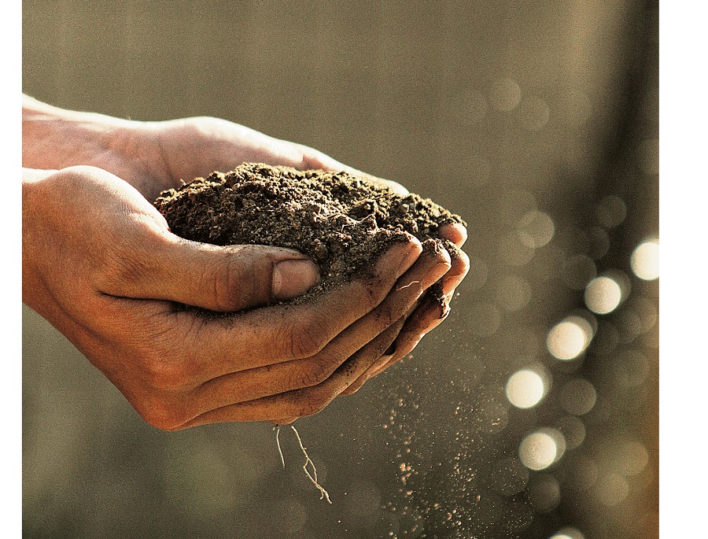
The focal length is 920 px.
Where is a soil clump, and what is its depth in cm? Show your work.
Location: (305, 217)
Edge pixels: (156, 201), (463, 224)
Span in pixels = √((463 - 156)² + (224 - 201)²) = 308 px
True span ≈ 12.3 cm
Distance from the camera = focal length · true span / span in pixels = 920 · 12.3 / 308 = 36.7 cm
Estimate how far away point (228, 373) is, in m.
0.360
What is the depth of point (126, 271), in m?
0.349
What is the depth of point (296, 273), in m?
0.343
